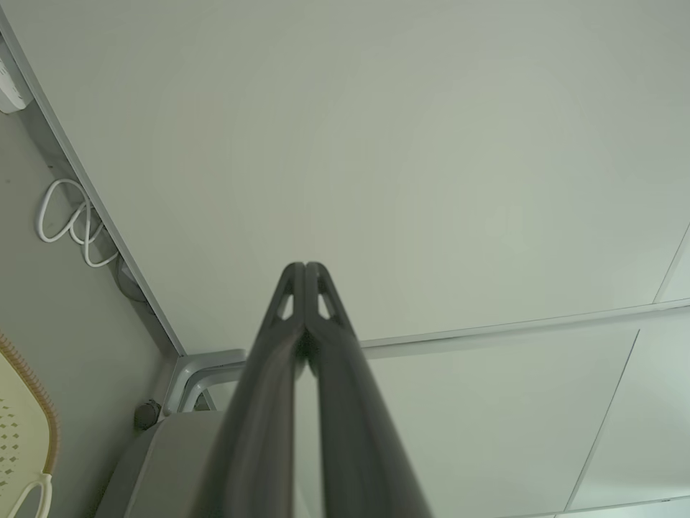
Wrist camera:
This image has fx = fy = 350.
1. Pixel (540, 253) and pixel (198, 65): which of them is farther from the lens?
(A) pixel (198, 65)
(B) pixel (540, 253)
B
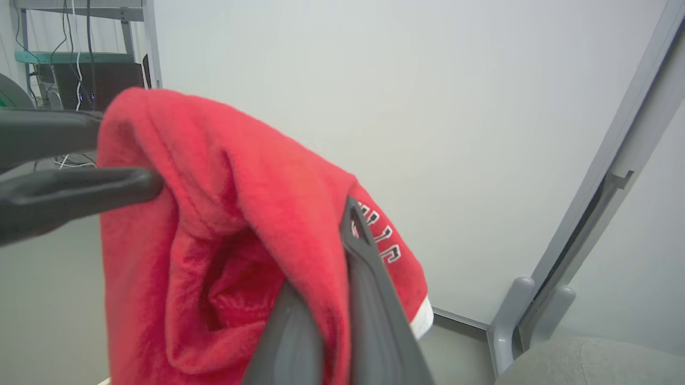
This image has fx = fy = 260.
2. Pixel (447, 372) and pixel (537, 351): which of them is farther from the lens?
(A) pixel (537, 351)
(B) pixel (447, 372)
B
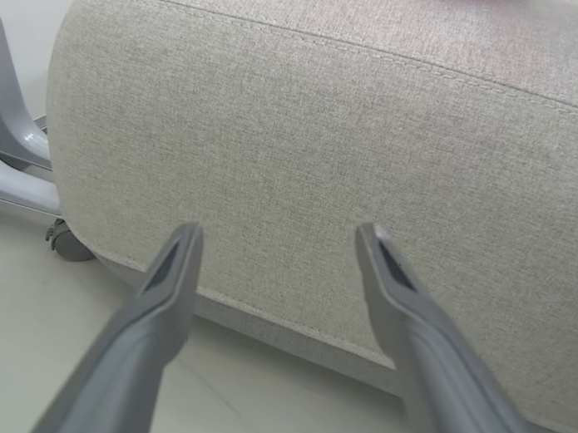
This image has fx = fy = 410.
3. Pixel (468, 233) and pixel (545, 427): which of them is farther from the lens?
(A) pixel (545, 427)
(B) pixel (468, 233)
A
